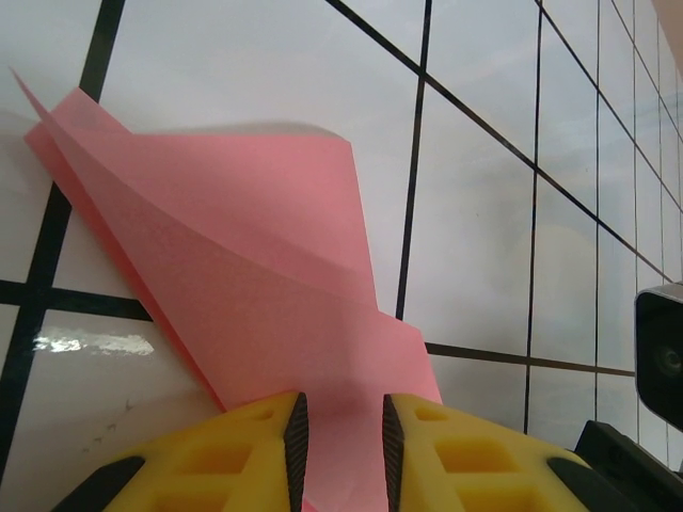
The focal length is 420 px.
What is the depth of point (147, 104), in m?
0.089
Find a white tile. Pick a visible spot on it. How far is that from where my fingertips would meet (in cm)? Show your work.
Where the fingertips would meet: at (345, 412), depth ~ 9.4 cm
White tile: at (471, 248), depth ~ 17.4 cm
Forward = object depth - fingertip depth = 17.4 - 9.4 = 8.0 cm
Right of the fingertips ~ 5.3 cm
Down from the fingertips ~ -3.8 cm
Straight-line distance = sqrt(forward**2 + right**2 + down**2) = sqrt(8.0**2 + 5.3**2 + (-3.8)**2) = 10.3 cm
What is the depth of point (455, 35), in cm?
17.6
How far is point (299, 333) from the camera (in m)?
0.099
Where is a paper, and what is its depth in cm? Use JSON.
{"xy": [233, 234], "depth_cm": 9.4}
